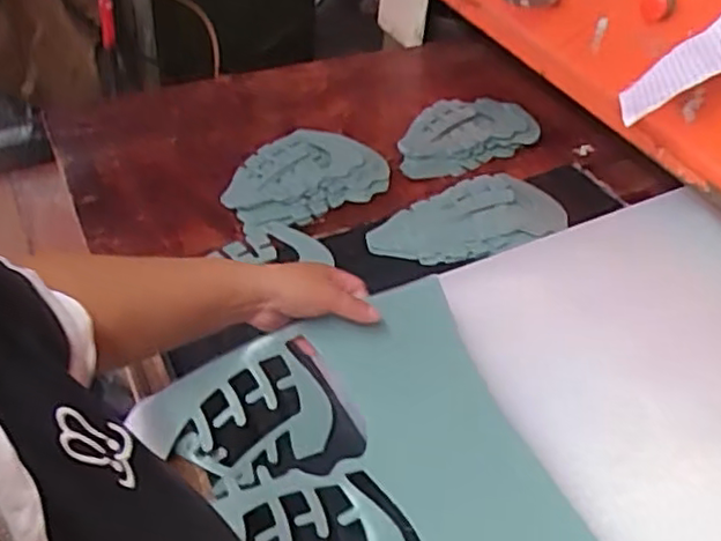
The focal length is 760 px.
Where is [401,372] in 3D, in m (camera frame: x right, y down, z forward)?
(0.036, 0.089, 0.659)

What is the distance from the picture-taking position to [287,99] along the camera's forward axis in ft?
3.790

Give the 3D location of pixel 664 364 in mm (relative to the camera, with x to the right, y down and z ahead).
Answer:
(276, 85, 688)

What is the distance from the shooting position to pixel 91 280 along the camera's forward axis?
56.8 centimetres

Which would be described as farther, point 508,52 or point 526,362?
point 508,52

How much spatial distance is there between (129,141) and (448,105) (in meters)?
0.451

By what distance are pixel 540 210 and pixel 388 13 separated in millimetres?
767

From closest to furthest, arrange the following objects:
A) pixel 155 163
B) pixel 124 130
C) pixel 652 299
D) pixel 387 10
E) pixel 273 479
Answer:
pixel 273 479 → pixel 652 299 → pixel 155 163 → pixel 124 130 → pixel 387 10

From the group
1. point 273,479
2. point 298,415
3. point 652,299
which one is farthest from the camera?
point 652,299

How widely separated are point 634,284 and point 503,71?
47.9 centimetres

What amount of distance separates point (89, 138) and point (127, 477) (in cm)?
79.6

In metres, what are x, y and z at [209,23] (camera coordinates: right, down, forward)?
(-0.423, -0.692, 2.126)

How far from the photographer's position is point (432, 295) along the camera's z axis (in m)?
0.681

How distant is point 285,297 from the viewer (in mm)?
612

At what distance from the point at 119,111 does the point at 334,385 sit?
2.118ft

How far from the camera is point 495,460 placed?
616mm

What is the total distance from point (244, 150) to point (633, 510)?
2.173 feet

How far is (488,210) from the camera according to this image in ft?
2.950

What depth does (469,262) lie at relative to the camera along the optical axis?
819 millimetres

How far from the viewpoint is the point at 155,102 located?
108.6 centimetres

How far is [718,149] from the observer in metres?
0.834

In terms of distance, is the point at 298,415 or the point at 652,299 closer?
the point at 298,415

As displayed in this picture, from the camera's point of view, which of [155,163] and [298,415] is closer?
[298,415]
